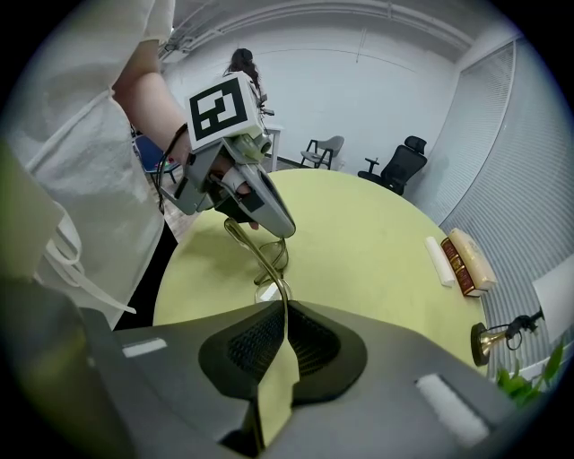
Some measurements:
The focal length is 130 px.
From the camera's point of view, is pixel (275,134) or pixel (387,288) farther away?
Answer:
Pixel (275,134)
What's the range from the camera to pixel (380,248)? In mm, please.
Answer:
~282 millimeters
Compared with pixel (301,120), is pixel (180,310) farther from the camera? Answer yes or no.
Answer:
No
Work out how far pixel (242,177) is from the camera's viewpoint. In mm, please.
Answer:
~124 millimeters
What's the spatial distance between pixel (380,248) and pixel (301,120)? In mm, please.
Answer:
~2558 millimeters
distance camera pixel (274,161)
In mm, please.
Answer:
~1591 millimeters
